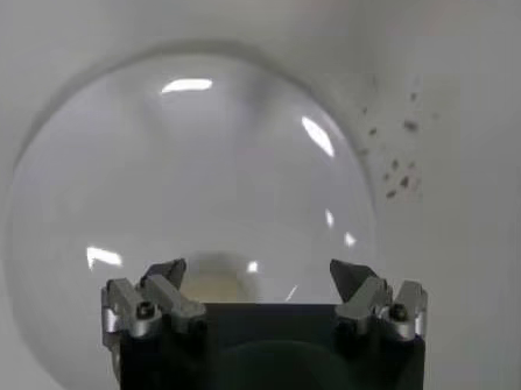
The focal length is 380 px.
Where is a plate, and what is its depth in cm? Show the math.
Location: (97, 171)
Opposite edges: (9, 270), (345, 138)
Span in pixels = √((345 - 9)² + (270 - 138)²) = 361 px
Actual span ≈ 30.4 cm
Distance = focal length × actual span / span in pixels = 380 × 30.4 / 361 = 32.0 cm
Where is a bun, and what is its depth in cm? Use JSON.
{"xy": [213, 278], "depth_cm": 34.8}
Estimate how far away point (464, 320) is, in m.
0.392
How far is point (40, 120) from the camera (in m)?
0.329
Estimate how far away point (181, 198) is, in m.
0.344
